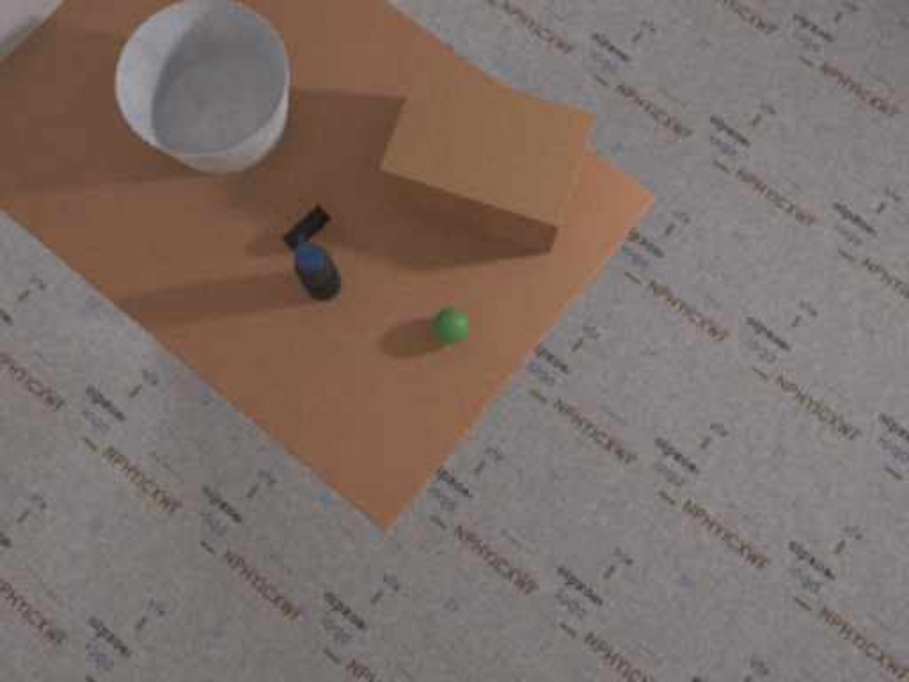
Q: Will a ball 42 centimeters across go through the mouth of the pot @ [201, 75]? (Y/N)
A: N
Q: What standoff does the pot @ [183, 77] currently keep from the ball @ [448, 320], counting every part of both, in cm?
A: 29
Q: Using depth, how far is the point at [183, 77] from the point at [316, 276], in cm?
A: 36
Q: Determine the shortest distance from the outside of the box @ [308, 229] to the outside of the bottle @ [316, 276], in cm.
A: 3
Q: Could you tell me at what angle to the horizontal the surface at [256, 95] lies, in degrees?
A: 0
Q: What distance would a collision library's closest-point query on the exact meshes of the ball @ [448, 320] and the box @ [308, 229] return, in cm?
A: 18
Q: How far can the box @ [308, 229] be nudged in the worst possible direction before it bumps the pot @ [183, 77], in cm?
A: 9
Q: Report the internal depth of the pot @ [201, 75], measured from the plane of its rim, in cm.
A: 9
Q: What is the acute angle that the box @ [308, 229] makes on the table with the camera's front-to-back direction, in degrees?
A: 47
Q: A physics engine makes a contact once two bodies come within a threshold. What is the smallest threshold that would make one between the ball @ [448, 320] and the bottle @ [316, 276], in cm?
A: 12
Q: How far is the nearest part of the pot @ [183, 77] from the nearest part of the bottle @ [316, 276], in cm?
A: 14
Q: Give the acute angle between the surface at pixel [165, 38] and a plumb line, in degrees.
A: 12
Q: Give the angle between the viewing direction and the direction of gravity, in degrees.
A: 13
